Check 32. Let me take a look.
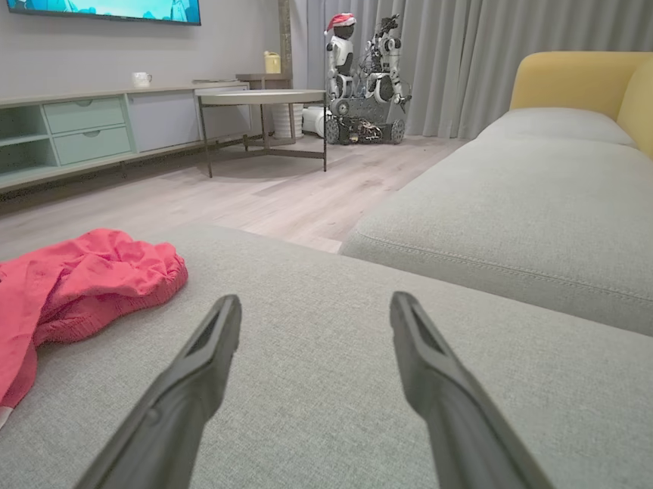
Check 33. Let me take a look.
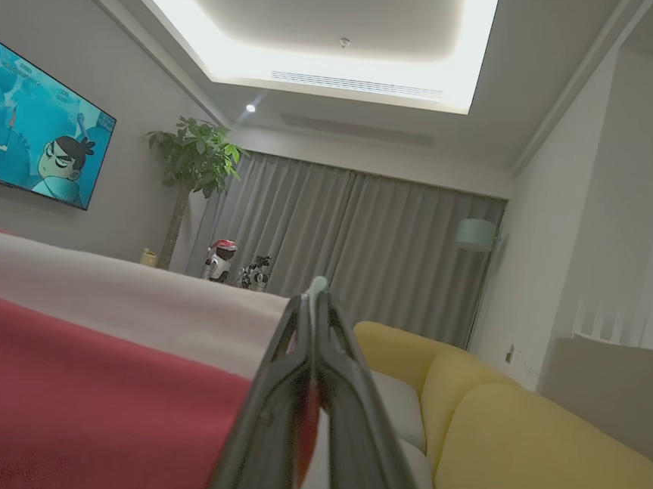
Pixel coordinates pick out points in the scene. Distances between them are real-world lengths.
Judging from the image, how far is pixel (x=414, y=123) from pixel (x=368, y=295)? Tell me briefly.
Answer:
About 1.61 m apart.
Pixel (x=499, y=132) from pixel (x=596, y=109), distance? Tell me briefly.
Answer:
That's roughly 1.29 m.
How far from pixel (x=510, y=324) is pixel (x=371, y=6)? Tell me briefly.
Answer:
The distance is about 2.03 m.
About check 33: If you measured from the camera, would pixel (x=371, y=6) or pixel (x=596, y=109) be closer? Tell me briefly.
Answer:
Pixel (x=596, y=109) is the nearer one.
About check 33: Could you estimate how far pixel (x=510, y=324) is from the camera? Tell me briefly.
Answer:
Somewhere near 2.14 m.
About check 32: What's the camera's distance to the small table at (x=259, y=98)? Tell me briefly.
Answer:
Close to 2.10 m.
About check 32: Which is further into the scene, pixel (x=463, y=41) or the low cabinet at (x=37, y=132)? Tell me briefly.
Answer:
Farther: pixel (x=463, y=41)
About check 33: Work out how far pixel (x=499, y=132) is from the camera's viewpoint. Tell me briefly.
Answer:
Approximately 3.02 m.
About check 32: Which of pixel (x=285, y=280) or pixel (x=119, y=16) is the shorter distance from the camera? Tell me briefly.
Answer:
Pretty sure it's pixel (x=285, y=280).
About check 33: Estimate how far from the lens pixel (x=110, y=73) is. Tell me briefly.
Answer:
Looks like 2.69 m.
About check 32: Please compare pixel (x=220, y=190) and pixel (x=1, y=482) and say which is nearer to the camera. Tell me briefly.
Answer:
Pixel (x=1, y=482) sits closer.
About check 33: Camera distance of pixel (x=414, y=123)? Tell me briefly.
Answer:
Close to 3.34 m.
